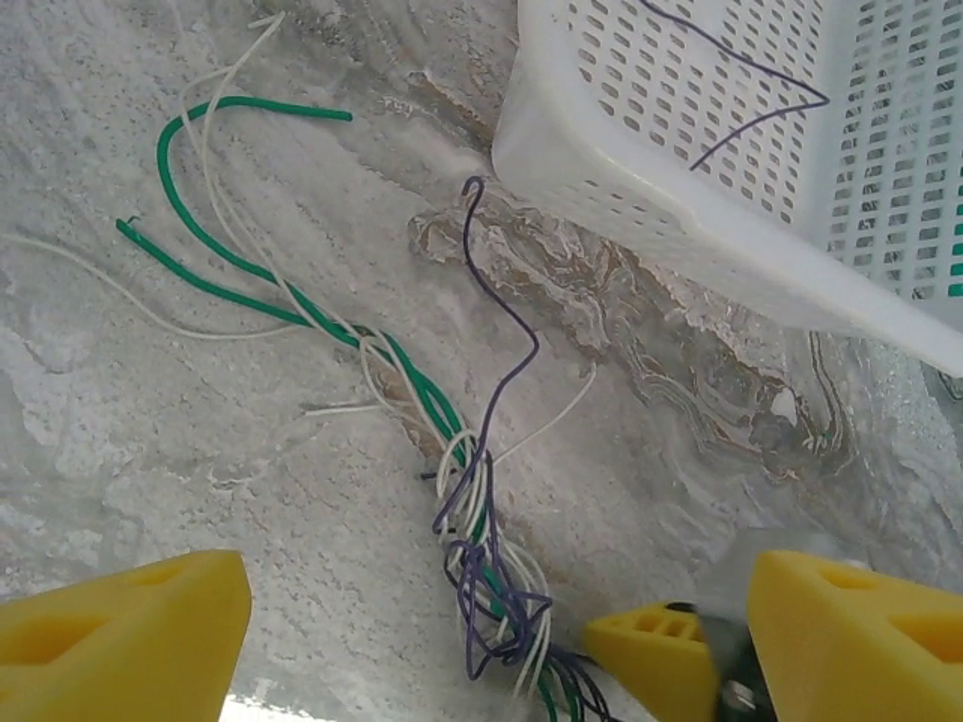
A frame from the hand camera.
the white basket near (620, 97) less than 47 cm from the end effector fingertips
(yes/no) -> yes
